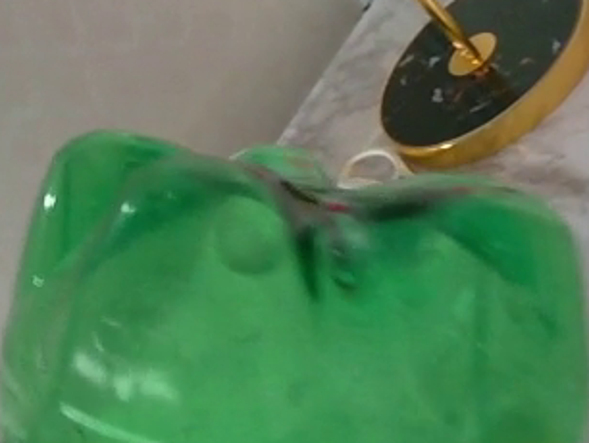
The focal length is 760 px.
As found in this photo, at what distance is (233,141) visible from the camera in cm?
74.1

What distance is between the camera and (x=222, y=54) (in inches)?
28.43

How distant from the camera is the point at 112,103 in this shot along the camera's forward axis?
67.4cm

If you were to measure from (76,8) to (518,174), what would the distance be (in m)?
0.405

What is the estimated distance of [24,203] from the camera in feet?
2.121

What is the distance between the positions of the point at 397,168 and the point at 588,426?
0.777 ft

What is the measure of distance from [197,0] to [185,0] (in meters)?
0.011

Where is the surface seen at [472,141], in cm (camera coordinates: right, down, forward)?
(10.7, -4.8, 46.0)

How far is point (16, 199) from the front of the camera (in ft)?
2.105

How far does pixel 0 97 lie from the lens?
0.622m

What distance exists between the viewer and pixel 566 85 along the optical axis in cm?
44.4

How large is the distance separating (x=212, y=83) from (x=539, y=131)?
0.362m

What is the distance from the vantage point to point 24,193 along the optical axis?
2.114 ft

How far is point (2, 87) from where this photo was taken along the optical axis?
622 millimetres

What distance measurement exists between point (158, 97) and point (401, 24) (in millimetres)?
225

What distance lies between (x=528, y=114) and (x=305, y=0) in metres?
0.373

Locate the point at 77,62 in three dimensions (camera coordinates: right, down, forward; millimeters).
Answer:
(-185, -135, 652)

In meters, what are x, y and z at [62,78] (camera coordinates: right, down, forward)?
(-0.197, -0.121, 0.647)
